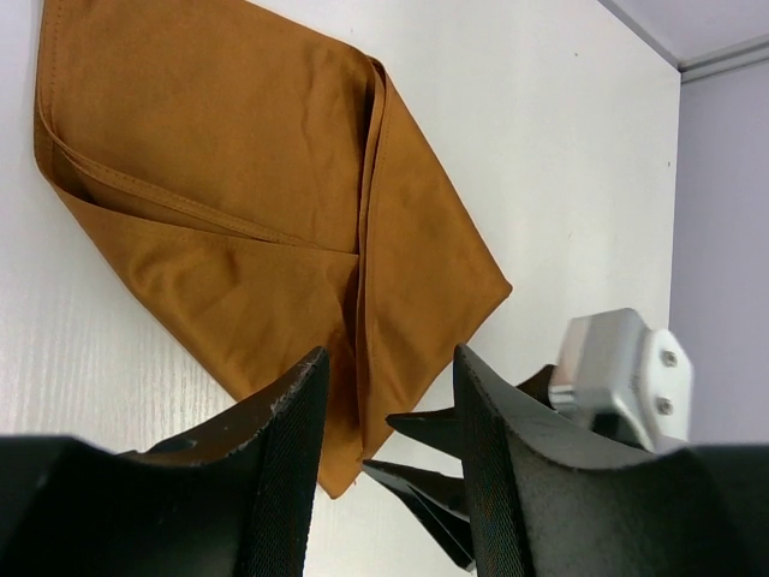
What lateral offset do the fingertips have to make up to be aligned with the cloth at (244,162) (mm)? left 87 mm
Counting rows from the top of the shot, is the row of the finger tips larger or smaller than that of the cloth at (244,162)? larger
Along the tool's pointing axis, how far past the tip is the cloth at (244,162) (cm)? 16.0 cm
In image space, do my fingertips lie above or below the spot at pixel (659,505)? above
